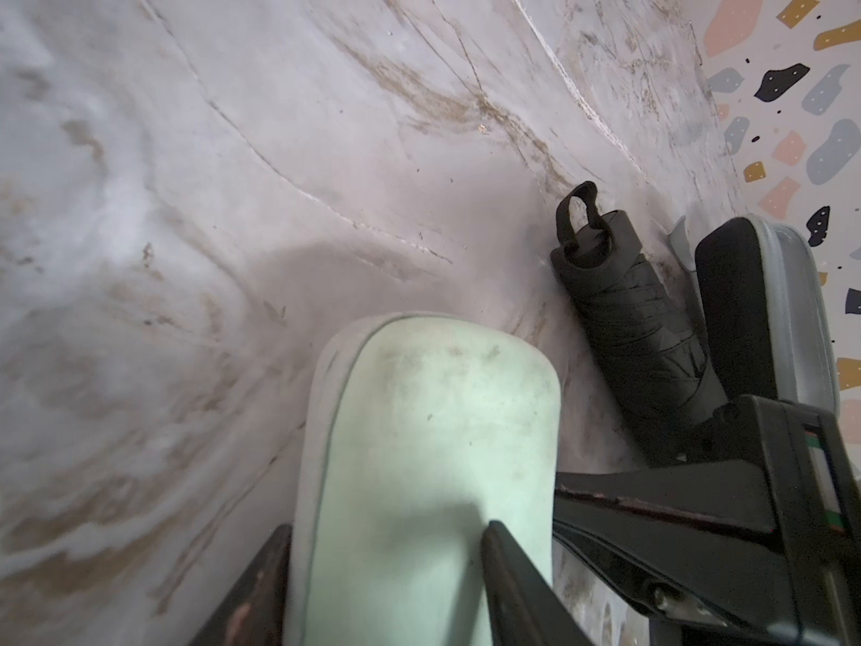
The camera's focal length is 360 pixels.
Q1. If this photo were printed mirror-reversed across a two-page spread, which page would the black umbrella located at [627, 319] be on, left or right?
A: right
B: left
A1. B: left

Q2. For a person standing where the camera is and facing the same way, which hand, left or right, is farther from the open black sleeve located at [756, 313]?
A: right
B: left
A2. B: left

